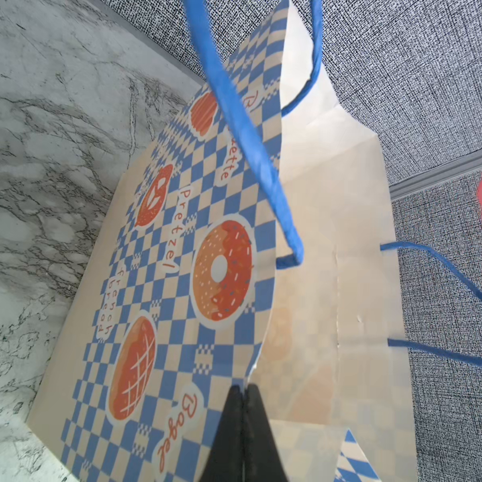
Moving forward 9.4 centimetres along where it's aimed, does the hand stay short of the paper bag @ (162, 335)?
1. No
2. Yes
1
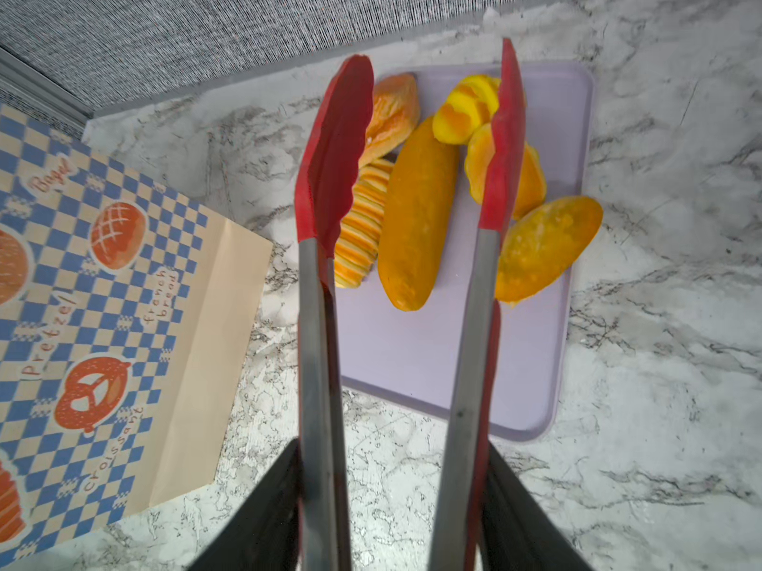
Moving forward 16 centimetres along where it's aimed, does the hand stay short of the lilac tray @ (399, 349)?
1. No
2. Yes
2
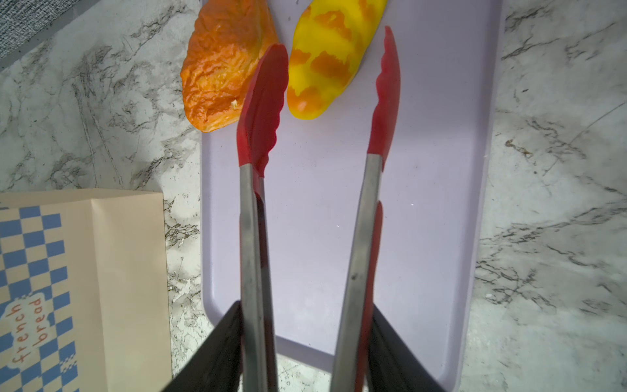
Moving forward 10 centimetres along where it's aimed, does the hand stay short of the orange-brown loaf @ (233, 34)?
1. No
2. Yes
2
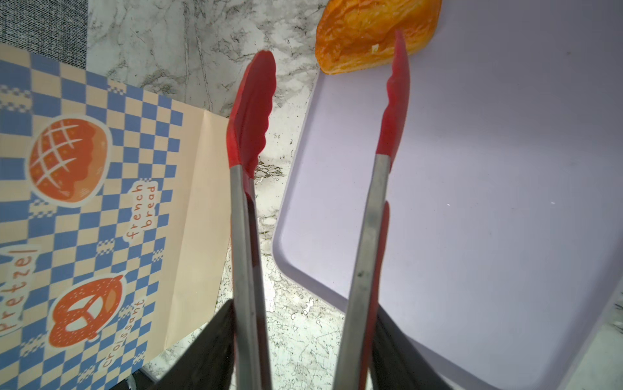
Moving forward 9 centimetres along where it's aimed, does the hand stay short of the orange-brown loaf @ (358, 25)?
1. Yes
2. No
1
